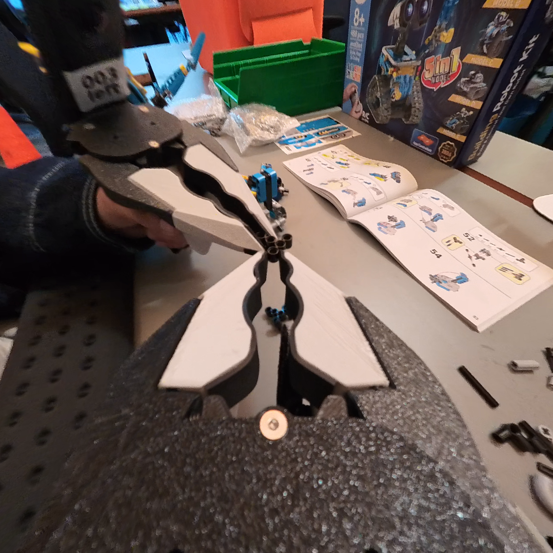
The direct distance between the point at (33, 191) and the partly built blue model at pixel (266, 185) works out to 21.8 cm.
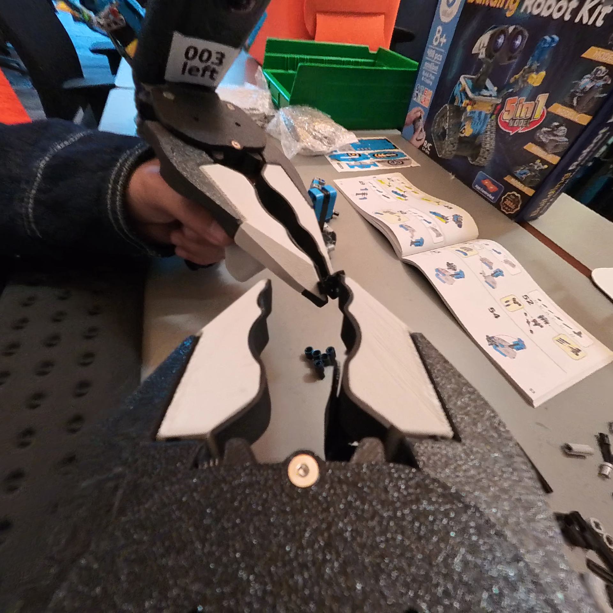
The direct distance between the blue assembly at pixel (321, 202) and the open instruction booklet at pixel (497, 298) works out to 21.2 cm.
